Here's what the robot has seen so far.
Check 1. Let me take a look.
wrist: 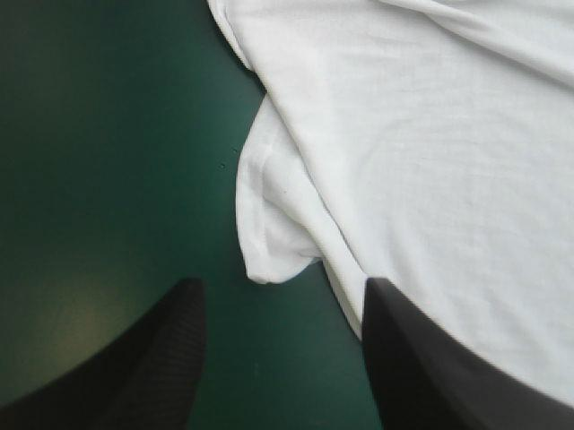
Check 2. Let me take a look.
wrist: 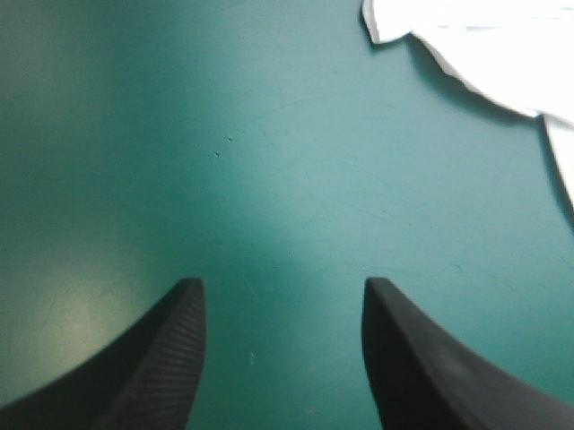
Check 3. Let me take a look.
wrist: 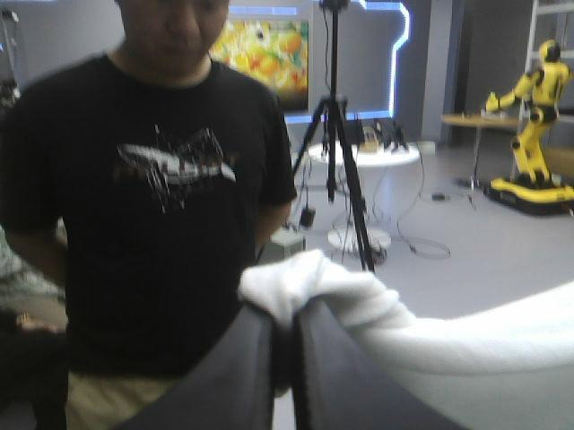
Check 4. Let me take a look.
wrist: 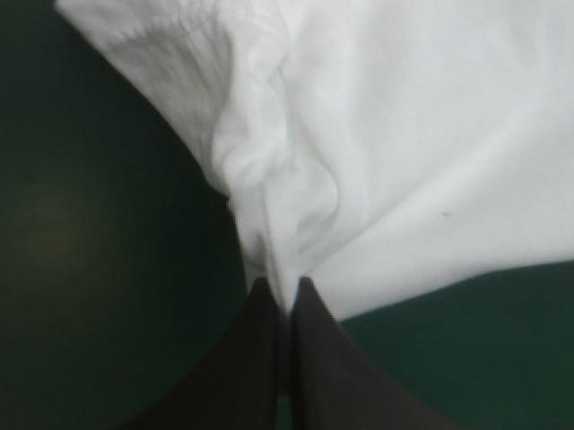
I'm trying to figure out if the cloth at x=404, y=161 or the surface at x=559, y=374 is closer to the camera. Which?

cloth at x=404, y=161

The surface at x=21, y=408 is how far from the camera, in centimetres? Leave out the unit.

20.0

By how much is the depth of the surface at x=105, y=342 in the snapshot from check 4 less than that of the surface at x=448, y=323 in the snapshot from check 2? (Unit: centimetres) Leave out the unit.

9.9

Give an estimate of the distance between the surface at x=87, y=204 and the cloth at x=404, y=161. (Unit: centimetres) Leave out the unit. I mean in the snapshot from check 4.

13.2

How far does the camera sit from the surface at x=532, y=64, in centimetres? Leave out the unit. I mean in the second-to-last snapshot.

429.9

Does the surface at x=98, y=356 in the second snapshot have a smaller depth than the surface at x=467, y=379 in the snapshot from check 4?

yep

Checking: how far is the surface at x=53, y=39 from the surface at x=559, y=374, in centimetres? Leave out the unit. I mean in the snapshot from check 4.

27.5

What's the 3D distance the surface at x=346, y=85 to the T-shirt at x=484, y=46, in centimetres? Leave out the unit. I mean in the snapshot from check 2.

10.1

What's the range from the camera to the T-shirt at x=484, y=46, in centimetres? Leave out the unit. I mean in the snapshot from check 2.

31.5

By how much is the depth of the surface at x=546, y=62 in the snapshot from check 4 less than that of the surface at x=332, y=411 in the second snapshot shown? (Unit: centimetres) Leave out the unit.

9.8

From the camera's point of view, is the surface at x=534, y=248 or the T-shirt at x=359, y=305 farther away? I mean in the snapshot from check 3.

surface at x=534, y=248

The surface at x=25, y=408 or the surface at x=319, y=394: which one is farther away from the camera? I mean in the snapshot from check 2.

surface at x=319, y=394

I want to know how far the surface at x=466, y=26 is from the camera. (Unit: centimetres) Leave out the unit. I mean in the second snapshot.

31.5

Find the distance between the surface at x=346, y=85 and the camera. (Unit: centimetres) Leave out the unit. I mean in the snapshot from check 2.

31.3

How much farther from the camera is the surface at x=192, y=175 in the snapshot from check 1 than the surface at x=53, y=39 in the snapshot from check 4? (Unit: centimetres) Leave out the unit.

13.1

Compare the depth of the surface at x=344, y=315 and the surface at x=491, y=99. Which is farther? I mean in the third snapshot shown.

surface at x=491, y=99

